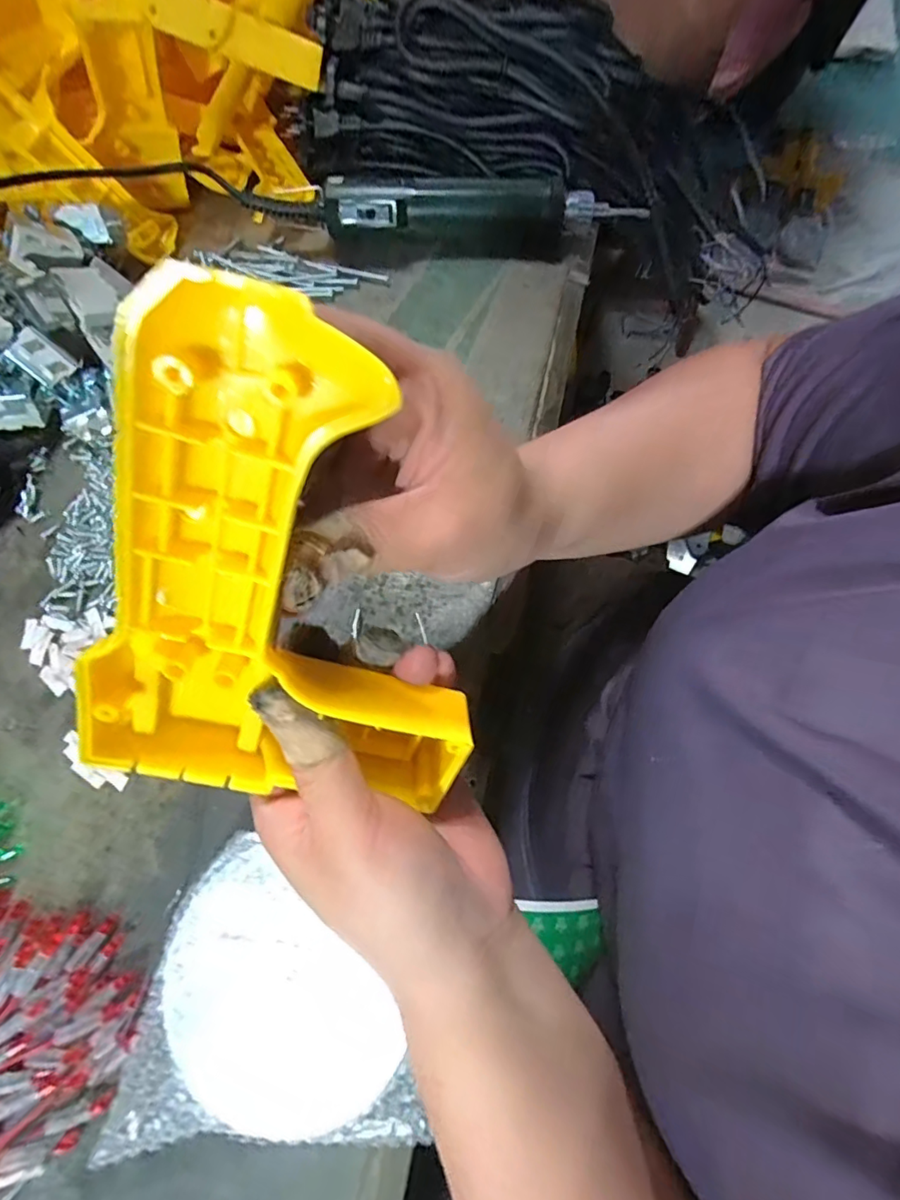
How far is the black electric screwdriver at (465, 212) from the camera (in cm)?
39.4
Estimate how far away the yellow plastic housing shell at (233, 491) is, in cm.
14.2
